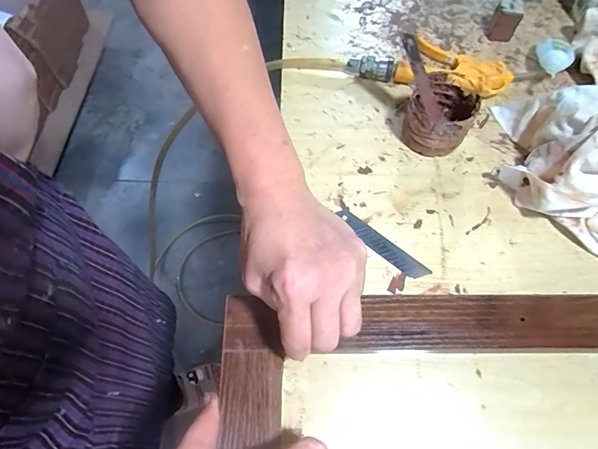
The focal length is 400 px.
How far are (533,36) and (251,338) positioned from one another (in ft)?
1.613

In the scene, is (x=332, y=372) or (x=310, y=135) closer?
(x=332, y=372)

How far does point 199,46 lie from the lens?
11.14 inches

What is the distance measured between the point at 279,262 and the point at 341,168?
0.182m

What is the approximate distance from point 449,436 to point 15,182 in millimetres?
326

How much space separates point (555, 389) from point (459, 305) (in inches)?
3.69

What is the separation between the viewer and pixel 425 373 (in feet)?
1.018

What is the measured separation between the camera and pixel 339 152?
41.6 cm

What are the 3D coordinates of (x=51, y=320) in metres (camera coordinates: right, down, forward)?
(-0.198, 0.077, 0.317)

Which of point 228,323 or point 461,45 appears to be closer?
point 228,323

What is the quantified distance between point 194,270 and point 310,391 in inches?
43.00

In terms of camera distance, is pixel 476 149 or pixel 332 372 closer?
pixel 332 372

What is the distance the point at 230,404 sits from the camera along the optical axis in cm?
28.5

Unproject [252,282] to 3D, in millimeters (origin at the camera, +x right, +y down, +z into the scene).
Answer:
(-32, 40, 273)

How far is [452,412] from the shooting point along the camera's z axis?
29.8 cm

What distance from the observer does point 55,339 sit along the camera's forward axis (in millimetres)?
321

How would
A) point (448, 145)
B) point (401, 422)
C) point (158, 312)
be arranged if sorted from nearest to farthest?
point (401, 422) < point (448, 145) < point (158, 312)

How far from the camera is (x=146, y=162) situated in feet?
5.114

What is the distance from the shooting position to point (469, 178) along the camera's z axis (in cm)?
40.3

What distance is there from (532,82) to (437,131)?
0.553ft

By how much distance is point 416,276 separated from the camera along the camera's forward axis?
35.0cm

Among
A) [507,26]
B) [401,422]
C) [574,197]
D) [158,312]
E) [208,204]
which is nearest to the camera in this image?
[401,422]

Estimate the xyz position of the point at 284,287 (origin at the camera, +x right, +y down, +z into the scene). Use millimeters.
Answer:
(-9, 39, 244)
